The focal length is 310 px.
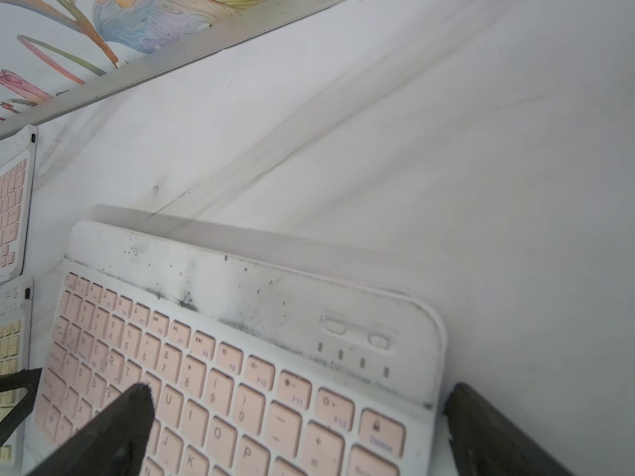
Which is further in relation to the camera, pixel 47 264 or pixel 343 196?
pixel 47 264

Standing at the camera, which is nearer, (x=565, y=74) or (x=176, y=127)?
(x=565, y=74)

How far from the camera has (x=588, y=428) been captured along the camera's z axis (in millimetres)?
89

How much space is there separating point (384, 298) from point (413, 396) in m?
0.030

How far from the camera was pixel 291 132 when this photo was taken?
5.77 inches

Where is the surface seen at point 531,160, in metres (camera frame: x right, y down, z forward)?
(0.068, -0.023, 0.102)

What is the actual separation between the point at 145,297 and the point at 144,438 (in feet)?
0.277

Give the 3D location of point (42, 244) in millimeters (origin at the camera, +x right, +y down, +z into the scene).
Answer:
(-244, 5, 254)

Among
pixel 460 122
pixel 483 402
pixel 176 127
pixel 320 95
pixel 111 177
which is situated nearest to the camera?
pixel 483 402

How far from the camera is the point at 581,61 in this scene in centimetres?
10.0

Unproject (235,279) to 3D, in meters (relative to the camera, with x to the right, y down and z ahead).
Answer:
(-0.038, 0.017, 0.136)

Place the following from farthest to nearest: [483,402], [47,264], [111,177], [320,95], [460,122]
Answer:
[47,264] → [111,177] → [320,95] → [460,122] → [483,402]

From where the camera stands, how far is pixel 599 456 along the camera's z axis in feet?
0.285

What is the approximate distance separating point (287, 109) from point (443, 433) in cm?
13.9

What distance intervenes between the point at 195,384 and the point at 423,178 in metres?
0.128

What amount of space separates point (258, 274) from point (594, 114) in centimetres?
12.5

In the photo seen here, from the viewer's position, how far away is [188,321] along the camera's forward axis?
14.4cm

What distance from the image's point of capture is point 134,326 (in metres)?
0.160

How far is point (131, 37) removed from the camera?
23.7cm

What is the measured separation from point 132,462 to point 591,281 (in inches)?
5.47

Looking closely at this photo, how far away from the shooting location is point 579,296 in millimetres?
93

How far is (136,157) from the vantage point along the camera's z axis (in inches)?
8.04

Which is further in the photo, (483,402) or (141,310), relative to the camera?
(141,310)
